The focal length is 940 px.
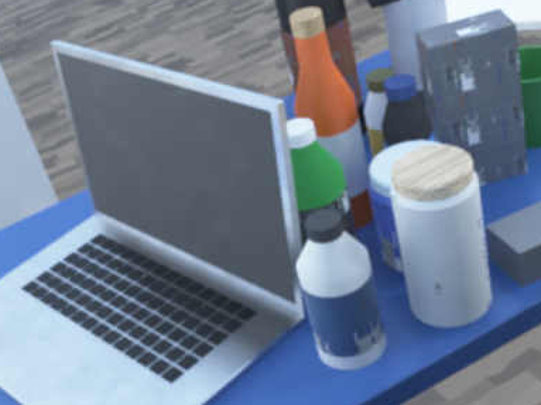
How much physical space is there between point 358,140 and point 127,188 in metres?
0.26

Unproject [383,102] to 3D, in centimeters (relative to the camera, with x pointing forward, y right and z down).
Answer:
(97.1, 11.5, -10.2)

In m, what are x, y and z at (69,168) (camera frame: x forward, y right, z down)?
(2.901, -0.621, -0.105)

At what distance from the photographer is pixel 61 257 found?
1041 millimetres

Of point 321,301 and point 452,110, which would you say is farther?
point 452,110

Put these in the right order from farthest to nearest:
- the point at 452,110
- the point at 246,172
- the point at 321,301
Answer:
the point at 452,110 > the point at 246,172 > the point at 321,301

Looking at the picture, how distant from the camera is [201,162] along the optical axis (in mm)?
888

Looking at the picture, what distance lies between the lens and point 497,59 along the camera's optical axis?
36.32 inches

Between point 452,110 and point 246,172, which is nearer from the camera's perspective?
point 246,172

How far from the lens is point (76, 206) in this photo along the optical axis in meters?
1.15

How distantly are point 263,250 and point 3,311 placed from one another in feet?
1.00

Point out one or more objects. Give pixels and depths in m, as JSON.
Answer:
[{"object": "laptop", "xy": [147, 264], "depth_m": 0.991}, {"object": "bottle", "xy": [339, 294], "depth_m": 0.767}, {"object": "jar", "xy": [441, 234], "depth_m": 0.767}]

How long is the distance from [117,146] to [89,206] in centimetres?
17.7

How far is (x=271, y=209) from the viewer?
0.84m

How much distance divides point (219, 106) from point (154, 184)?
0.17 metres

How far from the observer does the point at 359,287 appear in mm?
771

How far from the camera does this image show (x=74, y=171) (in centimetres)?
287.9

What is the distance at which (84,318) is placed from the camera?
3.077ft
